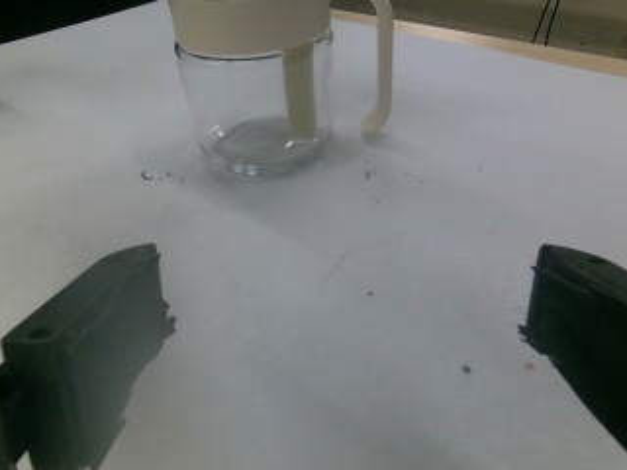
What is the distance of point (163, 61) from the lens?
390 millimetres

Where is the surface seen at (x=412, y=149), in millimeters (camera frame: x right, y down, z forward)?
(59, -51, 257)

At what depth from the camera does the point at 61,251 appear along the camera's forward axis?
205mm

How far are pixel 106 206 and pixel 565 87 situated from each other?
321 millimetres

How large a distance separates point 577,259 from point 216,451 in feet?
0.376

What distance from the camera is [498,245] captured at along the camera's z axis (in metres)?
0.194

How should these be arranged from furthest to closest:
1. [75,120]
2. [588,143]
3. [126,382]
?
1. [75,120]
2. [588,143]
3. [126,382]

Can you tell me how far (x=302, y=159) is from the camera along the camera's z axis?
0.246 m

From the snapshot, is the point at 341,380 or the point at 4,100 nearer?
the point at 341,380

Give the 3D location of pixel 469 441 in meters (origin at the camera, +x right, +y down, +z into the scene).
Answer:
(0.048, 0.064, 0.132)

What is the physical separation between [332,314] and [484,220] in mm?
93

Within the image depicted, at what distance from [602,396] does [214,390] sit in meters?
0.115

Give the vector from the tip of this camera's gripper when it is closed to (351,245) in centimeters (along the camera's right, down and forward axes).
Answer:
(1.1, -0.1, 8.6)

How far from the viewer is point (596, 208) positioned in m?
0.210

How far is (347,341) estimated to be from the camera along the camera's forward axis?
0.528ft

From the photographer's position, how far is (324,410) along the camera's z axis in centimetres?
14.1

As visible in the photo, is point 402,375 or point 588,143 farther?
point 588,143

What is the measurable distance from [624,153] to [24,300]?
12.50 inches

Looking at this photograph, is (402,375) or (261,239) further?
(261,239)

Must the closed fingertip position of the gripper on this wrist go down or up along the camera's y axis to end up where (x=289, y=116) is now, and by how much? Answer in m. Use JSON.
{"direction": "up", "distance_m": 0.069}

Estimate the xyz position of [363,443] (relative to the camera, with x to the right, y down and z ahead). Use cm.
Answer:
(1.6, 6.5, 13.3)

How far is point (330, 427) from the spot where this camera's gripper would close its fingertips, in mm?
61

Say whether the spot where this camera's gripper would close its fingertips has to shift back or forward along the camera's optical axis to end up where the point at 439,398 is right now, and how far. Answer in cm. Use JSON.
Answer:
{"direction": "forward", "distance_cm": 3.0}

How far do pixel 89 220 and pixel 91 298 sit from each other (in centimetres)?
18.5

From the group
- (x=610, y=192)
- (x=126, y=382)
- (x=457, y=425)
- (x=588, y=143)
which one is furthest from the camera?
(x=588, y=143)

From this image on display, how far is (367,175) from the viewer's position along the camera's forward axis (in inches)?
9.45

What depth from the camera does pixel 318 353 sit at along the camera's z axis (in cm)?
15.8
